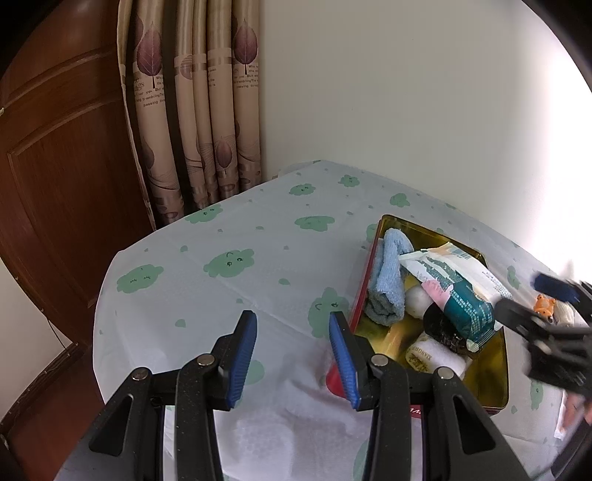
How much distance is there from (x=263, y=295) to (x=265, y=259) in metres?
0.057

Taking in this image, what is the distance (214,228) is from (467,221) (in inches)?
20.59

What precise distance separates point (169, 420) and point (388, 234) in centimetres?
29.6

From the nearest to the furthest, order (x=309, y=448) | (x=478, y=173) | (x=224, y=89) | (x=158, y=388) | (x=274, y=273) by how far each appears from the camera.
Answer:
(x=158, y=388)
(x=309, y=448)
(x=274, y=273)
(x=478, y=173)
(x=224, y=89)

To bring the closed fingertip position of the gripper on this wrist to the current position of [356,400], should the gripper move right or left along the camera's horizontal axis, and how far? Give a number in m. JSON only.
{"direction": "right", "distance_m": 0.022}

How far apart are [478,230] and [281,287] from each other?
46.1 centimetres

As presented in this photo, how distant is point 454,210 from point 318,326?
0.453 meters

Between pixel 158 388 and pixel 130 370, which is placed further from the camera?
pixel 130 370

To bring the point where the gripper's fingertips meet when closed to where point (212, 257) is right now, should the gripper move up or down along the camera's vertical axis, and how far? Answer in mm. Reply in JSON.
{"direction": "up", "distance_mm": 33}

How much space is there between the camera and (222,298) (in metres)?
0.232

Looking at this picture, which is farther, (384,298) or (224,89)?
(224,89)

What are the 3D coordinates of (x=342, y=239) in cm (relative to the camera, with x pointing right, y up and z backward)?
(7.6, 2.4, -33.1)

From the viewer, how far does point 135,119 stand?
1.334ft

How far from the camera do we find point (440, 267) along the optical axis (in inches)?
7.65

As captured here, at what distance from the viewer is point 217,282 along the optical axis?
248 millimetres

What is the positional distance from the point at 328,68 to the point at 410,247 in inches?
20.50

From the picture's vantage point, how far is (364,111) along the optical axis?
465 millimetres

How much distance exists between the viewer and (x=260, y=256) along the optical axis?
0.288m

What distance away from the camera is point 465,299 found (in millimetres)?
155

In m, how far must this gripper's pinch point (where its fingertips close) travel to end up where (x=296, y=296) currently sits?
0.112

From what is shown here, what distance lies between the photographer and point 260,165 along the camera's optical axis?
0.766m

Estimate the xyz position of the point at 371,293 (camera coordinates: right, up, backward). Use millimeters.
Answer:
(76, -36, -205)

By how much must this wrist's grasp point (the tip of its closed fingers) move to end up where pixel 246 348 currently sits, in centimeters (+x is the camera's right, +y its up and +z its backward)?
(-1.9, -0.5, 3.9)

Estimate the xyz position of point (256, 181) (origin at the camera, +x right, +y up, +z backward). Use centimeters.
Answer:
(-12.6, 26.8, -78.6)

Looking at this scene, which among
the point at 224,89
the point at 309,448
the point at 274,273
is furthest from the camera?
the point at 224,89

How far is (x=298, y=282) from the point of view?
0.847ft

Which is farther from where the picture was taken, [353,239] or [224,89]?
[224,89]
